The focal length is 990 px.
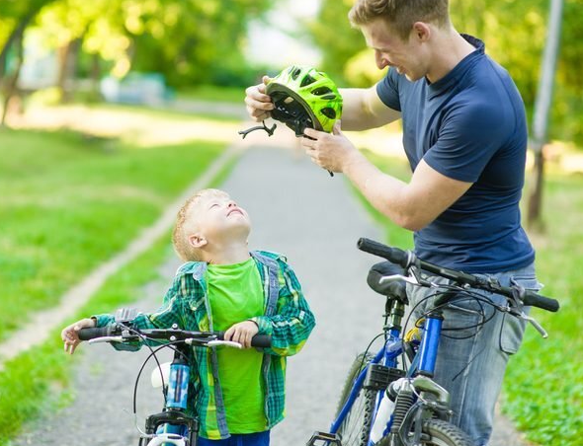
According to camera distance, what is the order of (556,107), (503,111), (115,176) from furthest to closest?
1. (556,107)
2. (115,176)
3. (503,111)

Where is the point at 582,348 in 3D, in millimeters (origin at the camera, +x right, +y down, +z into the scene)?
(2163, 936, 7397)

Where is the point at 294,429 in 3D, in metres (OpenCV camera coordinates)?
(0.02, 1.22, 5.83)

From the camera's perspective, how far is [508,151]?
3.38 m

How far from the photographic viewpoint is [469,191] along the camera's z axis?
3481 millimetres

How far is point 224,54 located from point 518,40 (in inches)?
1609

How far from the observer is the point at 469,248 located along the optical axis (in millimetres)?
3534

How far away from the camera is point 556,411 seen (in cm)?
599

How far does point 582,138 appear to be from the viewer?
30232 millimetres

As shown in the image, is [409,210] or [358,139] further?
[358,139]

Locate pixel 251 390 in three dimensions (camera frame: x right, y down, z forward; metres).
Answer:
(-0.15, 0.64, 3.81)

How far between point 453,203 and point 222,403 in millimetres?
1158

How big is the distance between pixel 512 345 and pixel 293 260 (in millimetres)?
7649

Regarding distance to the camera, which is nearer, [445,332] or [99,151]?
[445,332]

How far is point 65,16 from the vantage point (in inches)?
1133

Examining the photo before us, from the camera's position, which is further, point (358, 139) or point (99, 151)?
point (358, 139)

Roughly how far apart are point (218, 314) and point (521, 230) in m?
1.17

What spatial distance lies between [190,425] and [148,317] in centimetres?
43

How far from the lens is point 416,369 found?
11.6 feet

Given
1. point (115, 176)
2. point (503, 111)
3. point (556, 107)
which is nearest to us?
point (503, 111)

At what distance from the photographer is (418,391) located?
345cm

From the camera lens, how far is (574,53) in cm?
2025

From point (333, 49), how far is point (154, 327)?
33.9 metres
